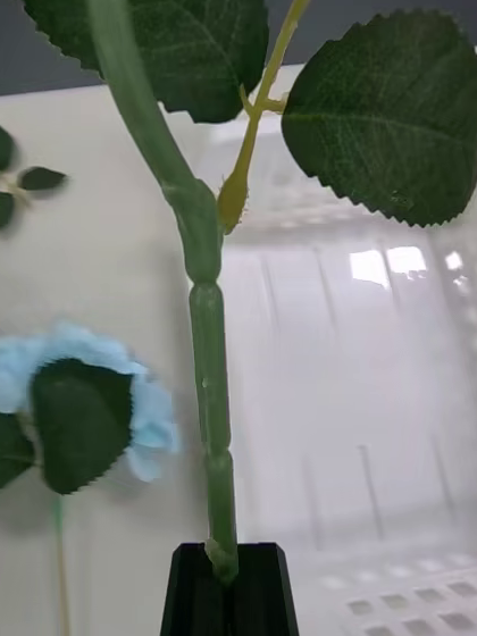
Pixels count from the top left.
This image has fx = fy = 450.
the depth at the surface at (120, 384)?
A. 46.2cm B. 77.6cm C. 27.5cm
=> C
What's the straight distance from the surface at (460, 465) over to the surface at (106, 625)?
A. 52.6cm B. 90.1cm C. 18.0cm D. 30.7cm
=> D
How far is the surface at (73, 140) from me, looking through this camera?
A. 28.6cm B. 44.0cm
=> B
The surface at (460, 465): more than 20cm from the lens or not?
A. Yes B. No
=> A
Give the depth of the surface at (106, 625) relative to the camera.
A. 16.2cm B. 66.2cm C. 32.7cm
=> C
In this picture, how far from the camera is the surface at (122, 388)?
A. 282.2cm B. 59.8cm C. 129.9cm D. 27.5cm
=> D
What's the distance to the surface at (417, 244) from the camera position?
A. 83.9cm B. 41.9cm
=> B
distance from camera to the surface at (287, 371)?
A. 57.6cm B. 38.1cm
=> B
